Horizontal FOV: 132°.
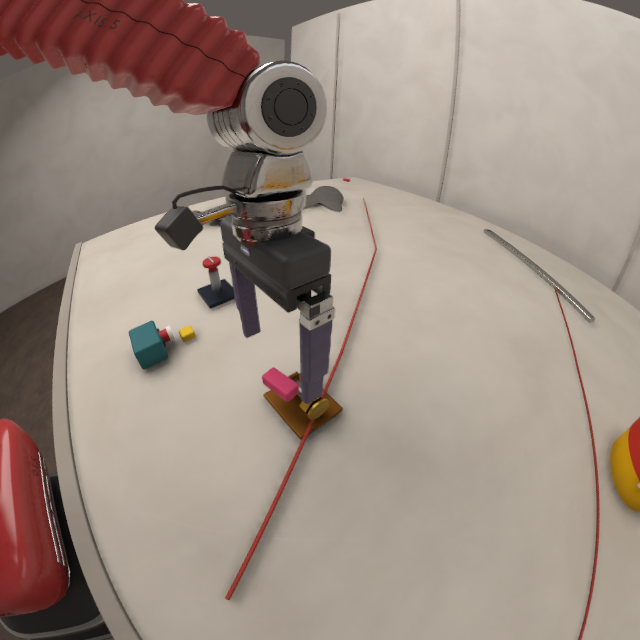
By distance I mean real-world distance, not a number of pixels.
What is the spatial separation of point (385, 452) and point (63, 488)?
0.510 m

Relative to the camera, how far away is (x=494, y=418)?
0.398 meters

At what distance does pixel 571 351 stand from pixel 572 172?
1.173 meters

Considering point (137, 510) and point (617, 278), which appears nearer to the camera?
point (137, 510)

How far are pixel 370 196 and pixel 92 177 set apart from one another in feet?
9.234

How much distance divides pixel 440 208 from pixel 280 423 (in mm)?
1488

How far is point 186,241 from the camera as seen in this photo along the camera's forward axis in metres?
0.174

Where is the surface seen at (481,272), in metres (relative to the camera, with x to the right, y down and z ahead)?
(0.538, -0.158, 0.813)

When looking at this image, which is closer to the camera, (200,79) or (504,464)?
(200,79)

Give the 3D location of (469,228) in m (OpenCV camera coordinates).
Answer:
(0.728, -0.446, 1.174)

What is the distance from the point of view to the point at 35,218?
166.6 centimetres

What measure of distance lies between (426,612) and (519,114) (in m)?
1.968

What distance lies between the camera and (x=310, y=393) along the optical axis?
11.57 inches

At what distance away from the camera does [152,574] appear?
195mm

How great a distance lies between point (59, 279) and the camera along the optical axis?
85.48 inches

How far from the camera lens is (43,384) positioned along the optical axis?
3.797 ft

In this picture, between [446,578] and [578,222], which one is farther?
[578,222]

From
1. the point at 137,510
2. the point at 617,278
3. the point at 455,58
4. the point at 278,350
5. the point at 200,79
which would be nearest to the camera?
the point at 200,79

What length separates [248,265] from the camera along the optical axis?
0.249m

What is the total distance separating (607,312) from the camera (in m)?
0.689

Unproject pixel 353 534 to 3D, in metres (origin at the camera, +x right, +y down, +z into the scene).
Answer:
(0.041, 0.264, 0.271)

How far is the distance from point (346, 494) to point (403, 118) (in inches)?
84.51

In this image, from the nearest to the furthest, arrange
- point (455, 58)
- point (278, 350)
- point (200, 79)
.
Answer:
1. point (200, 79)
2. point (278, 350)
3. point (455, 58)
